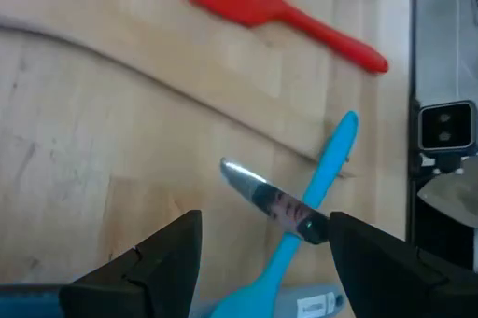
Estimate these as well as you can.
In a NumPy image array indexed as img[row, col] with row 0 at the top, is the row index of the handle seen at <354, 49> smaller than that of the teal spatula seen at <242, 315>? yes
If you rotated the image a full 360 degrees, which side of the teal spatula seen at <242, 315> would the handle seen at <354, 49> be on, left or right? right
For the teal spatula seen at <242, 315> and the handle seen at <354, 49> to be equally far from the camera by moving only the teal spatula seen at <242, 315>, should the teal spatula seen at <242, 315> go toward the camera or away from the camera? away from the camera
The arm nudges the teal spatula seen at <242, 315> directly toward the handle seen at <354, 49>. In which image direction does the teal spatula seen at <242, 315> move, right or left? right
